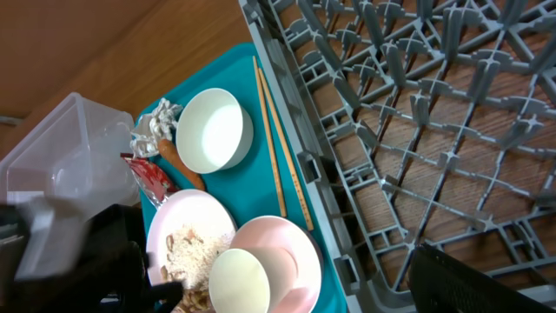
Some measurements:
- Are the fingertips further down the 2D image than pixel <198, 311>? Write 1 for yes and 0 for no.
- 0.
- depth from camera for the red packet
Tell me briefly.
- I'd estimate 447 millimeters.
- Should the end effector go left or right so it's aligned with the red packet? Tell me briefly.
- For the red packet, it's left.
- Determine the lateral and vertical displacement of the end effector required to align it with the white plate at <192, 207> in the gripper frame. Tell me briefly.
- Move 129 millimeters to the left and 179 millimeters down.
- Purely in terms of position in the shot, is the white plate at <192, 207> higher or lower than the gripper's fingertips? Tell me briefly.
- In the shot, the white plate at <192, 207> appears higher than the gripper's fingertips.
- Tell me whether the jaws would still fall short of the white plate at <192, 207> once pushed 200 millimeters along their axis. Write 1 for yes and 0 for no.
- 1
